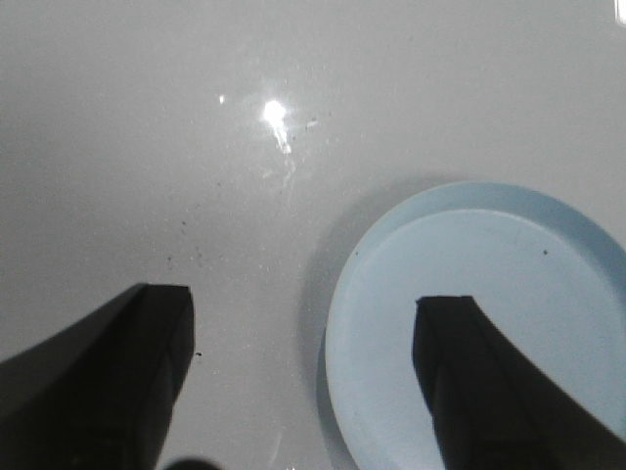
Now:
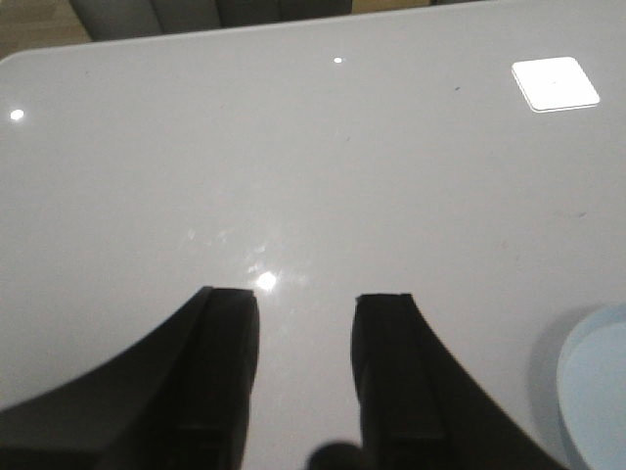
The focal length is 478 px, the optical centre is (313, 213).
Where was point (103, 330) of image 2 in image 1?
[124, 92]
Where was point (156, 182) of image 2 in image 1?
out of view
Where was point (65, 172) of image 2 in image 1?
out of view
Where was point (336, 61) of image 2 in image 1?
out of view
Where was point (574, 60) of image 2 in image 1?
out of view
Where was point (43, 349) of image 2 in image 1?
[31, 90]
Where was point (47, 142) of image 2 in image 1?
out of view
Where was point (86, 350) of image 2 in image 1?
[95, 112]
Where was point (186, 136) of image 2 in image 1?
out of view
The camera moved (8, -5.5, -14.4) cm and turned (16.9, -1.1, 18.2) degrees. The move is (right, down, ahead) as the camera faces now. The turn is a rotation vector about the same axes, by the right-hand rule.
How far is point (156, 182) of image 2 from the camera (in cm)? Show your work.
In image 1: out of view, so can't triangulate
Estimated depth ≈ 54.1 cm
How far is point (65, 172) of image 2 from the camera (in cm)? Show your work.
In image 1: out of view, so can't triangulate
Estimated depth ≈ 55.5 cm
